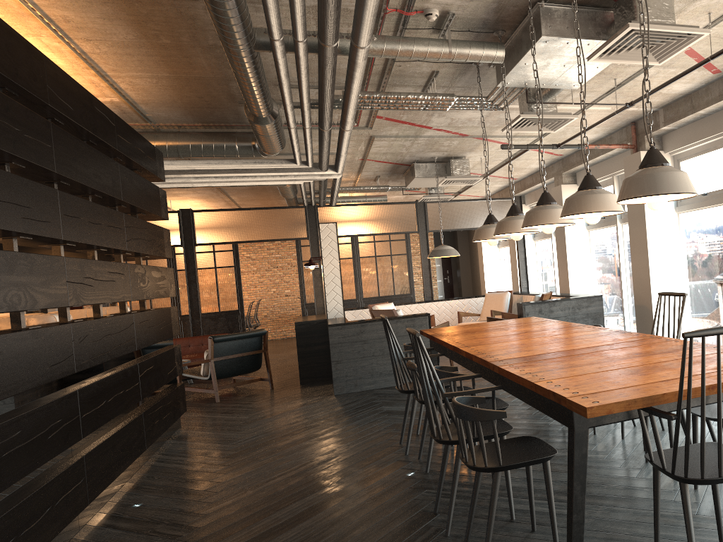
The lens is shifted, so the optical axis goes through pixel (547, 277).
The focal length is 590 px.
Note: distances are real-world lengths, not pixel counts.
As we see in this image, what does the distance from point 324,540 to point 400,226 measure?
28.5 feet

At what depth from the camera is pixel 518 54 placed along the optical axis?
4470mm

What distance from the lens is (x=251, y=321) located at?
1455cm

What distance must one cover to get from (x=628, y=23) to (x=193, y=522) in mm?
3884

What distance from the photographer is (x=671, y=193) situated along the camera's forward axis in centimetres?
245

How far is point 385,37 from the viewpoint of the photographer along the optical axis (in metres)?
4.01

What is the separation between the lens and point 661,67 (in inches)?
222

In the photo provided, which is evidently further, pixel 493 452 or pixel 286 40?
pixel 286 40

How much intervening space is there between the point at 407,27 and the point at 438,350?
8.31ft

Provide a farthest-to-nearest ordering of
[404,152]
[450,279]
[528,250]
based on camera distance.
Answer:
[450,279], [528,250], [404,152]

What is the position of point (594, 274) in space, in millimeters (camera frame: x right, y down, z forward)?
(834, -49, 10412)

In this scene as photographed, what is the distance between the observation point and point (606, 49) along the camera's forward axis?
3.93m

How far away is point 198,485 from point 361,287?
813cm

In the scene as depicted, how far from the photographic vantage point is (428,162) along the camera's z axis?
943cm

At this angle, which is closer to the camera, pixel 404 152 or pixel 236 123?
pixel 236 123

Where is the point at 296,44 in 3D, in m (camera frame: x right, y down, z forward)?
(-1.49, -1.37, 3.47)

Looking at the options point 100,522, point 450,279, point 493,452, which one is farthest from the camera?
point 450,279

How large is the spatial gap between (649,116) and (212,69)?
4.89 m

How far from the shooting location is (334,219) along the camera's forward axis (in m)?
10.8

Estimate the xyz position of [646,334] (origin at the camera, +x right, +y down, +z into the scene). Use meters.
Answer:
(0.65, 0.38, 3.86)

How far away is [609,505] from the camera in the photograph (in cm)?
312

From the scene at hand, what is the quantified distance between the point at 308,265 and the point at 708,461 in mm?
6928
